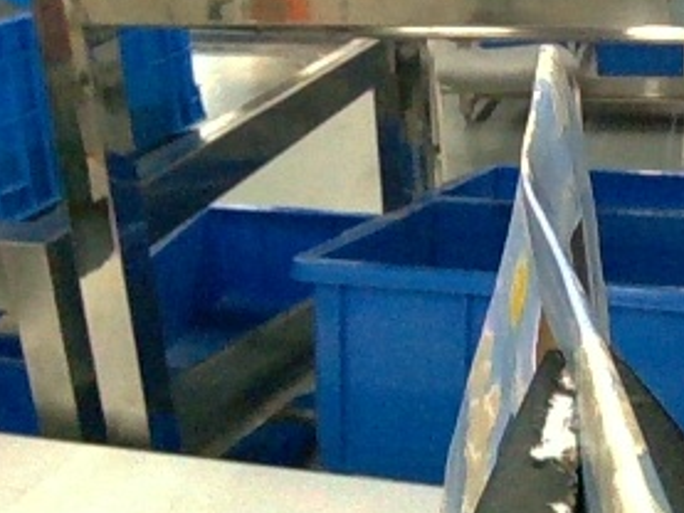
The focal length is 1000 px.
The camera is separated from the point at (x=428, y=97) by 139 centimetres.
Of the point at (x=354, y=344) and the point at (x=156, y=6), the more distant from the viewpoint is the point at (x=354, y=344).
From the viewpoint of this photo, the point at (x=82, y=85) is 71 centimetres away.
